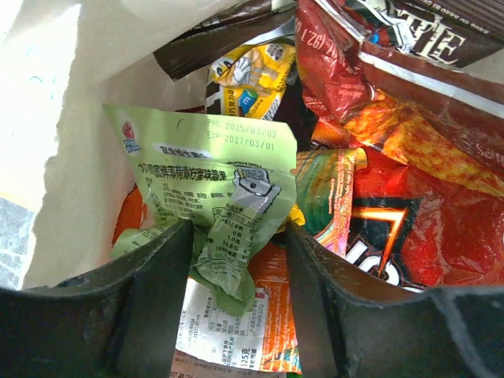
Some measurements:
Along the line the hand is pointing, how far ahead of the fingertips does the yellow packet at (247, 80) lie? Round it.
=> 6 centimeters
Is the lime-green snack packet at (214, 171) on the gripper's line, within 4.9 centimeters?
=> yes
